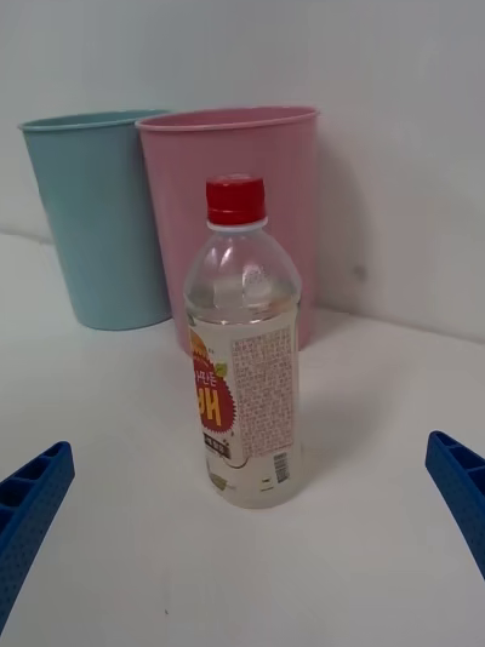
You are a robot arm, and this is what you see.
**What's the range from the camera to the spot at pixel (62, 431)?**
around 395 mm

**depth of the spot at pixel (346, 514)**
around 306 mm

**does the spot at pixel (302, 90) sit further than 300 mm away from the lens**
yes

